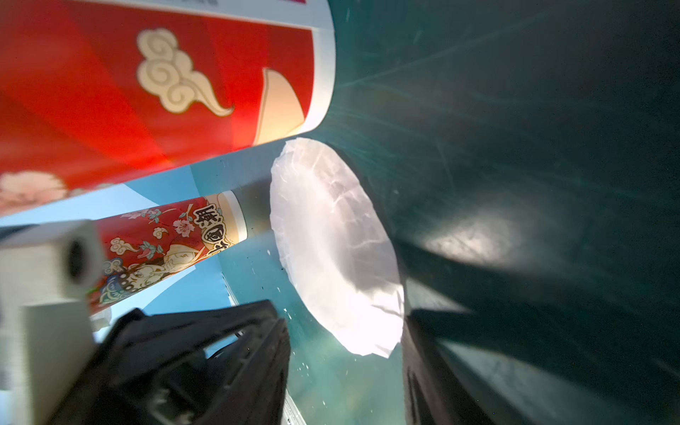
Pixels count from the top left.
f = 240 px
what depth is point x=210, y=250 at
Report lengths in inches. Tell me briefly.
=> The camera is separated from point x=210, y=250 by 10.1 in.
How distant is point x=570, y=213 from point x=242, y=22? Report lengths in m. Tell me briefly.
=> Point x=242, y=22 and point x=570, y=213 sit about 0.089 m from each other.
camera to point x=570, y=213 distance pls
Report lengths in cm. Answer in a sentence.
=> From the viewpoint of this photo, point x=570, y=213 is 4.8 cm away.
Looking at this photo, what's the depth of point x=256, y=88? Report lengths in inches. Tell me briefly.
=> Point x=256, y=88 appears at a camera distance of 2.9 in.
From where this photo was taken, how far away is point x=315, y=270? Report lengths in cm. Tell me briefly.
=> Along the camera's viewing axis, point x=315, y=270 is 13.1 cm out.
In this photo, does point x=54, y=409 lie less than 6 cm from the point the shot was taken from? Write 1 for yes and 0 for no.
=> 0
